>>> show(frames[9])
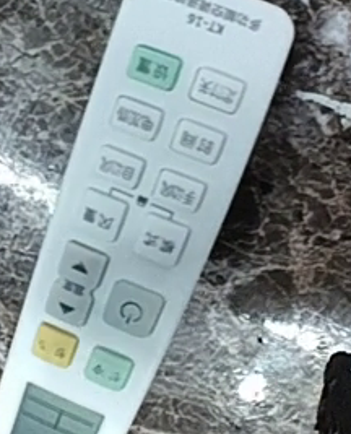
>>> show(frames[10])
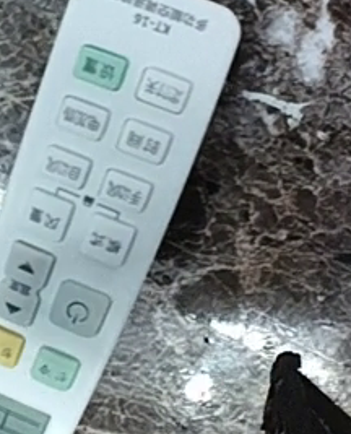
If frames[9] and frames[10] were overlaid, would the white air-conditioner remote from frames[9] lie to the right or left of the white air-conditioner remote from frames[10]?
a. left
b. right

b. right

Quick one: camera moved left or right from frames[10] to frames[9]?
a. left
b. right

a. left

